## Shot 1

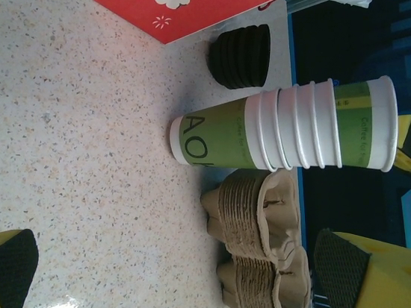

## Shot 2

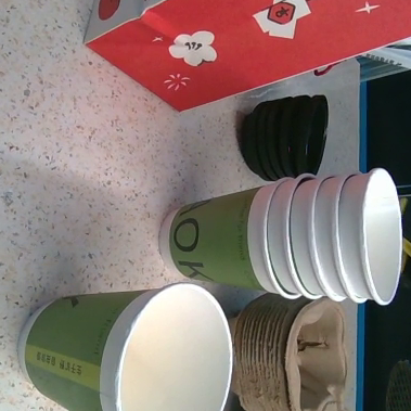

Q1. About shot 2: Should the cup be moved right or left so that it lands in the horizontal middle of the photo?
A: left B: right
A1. B

